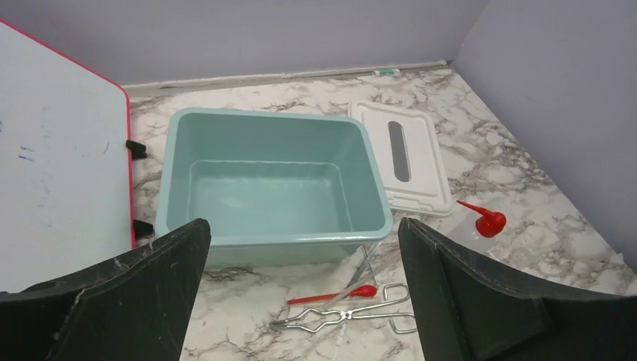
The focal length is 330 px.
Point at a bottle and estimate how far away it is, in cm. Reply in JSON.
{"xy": [474, 233], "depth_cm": 50.5}
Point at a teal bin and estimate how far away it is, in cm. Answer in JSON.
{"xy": [270, 173], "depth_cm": 58.6}
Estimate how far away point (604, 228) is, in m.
0.739
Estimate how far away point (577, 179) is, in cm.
77.2
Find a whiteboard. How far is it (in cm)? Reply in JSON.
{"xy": [64, 122], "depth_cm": 45.3}
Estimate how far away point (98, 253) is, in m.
0.407
